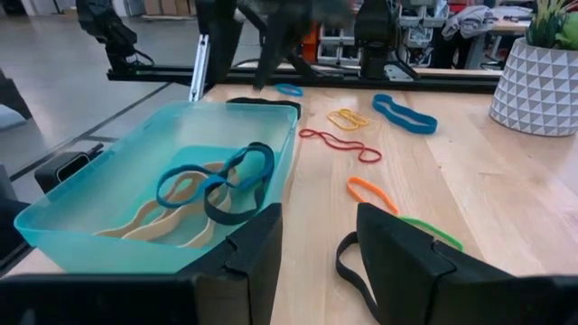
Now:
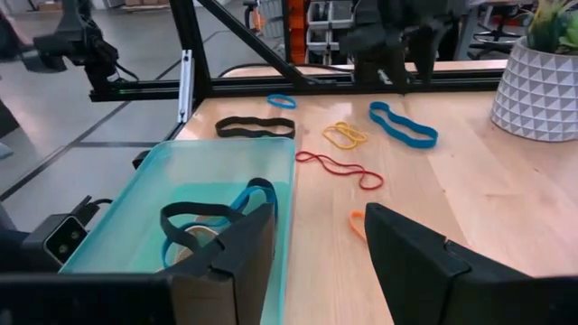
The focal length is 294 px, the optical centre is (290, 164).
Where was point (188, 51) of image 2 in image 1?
[205, 35]
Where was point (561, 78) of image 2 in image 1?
[556, 72]
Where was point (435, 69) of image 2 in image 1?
[440, 72]
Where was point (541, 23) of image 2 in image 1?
[538, 21]
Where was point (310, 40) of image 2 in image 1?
[321, 54]
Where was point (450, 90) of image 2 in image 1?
[452, 91]
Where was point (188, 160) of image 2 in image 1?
[197, 123]
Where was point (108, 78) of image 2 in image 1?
[127, 59]
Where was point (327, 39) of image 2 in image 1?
[337, 54]
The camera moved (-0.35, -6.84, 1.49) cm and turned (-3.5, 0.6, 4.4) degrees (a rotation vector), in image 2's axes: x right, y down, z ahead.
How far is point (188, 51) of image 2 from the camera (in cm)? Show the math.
Match in image 1: (205, 35)
Lens distortion: small
With the camera's turn undone = (205, 35) rotated by (3.5, -0.6, -4.4) degrees = (188, 20)
Shift in y = 20 - 51 = -31 px
Pixels from centre = 20 - 164 = -144 px
Depth = (focal length · move down - pixels from centre · move ahead) / shift = (294 · (-6.84) - (-144) · 1.49) / (-31) = (-2010.96 - (-214.56)) / (-31) = -1796.4 / (-31) = 57.9 cm
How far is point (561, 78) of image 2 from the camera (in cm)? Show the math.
Match in image 1: (556, 72)
Lens distortion: small
With the camera's turn undone = (556, 72) rotated by (3.5, -0.6, -4.4) degrees = (548, 32)
Shift in y = 32 - 78 = -46 px
Pixels from centre = 32 - 164 = -132 px
Depth = (focal length · move down - pixels from centre · move ahead) / shift = (294 · (-6.84) - (-132) · 1.49) / (-46) = (-2010.96 - (-196.68)) / (-46) = -1814.28 / (-46) = 39.4 cm
